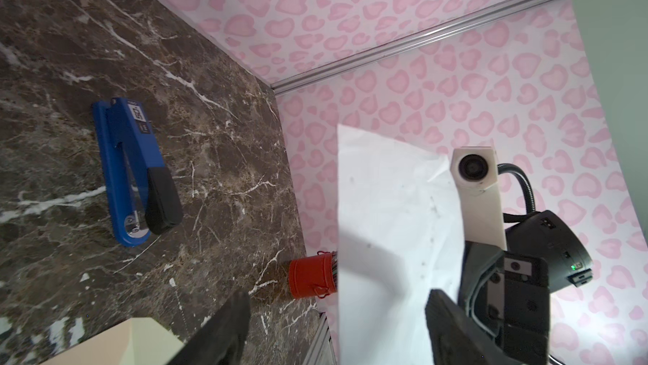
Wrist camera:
Q1. left or right of the jaws: the blue stapler at <140, 185>
A1. left

Q2. After a 10 cm push forward along its pointing axis, is the end effector still shy of the blue stapler at <140, 185>?
A2. yes

